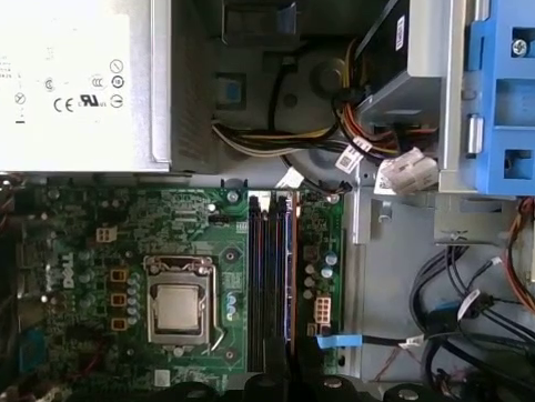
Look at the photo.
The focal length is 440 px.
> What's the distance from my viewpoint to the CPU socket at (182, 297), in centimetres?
32.0
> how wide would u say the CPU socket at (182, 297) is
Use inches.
2.0
